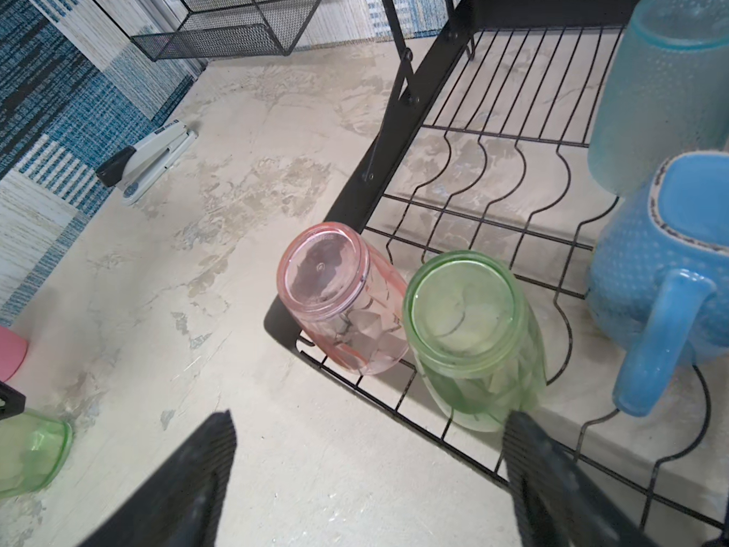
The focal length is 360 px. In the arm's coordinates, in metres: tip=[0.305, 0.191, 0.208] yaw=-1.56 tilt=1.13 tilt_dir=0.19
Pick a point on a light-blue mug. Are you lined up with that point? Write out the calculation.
Light-blue mug: at (700, 243)
Where the gripper would land if lowered straight down: (473, 487)
Error right in the picture: about 0.122 m
Error up in the picture: about 0.070 m
Picture right, in the arm's axes = (cos(yaw), sin(yaw)) = (cos(-1.56), sin(-1.56)) = (0.011, -1.000)
Picture up, in the arm's axes = (-sin(yaw), cos(yaw)) = (1.000, 0.011)
Move = error right * picture right + error up * picture up = 0.122 * (0.011, -1.000) + 0.070 * (1.000, 0.011) = (0.071, -0.121) m
Goal = tip + move = (0.305, 0.191) + (0.071, -0.121) = (0.376, 0.070) m
Distance to move = sqrt(0.071^2 + (-0.121)^2) = 0.140 m
Lined up (within 0.02 m)? 0.140 >= 0.02, so no
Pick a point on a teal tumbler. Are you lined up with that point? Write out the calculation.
Teal tumbler: at (690, 49)
Where the gripper would land if lowered straight down: (473, 487)
Error right in the picture: about 0.159 m
Error up in the picture: about 0.169 m
Picture right, in the arm's axes = (cos(yaw), sin(yaw)) = (cos(-1.56), sin(-1.56)) = (0.011, -1.000)
Picture up, in the arm's axes = (-sin(yaw), cos(yaw)) = (1.000, 0.011)
Move = error right * picture right + error up * picture up = 0.159 * (0.011, -1.000) + 0.169 * (1.000, 0.011) = (0.171, -0.157) m
Goal = tip + move = (0.305, 0.191) + (0.171, -0.157) = (0.476, 0.034) m
Distance to move = sqrt(0.171^2 + (-0.157)^2) = 0.232 m
Lined up (within 0.02 m)? 0.232 >= 0.02, so no
